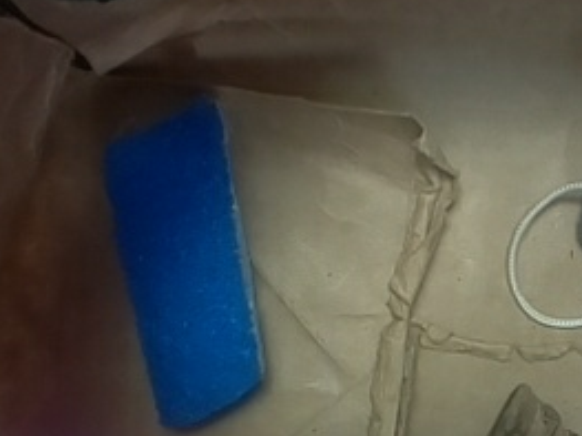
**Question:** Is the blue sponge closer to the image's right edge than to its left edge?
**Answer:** No.

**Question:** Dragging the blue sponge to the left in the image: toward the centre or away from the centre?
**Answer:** Away from the centre.

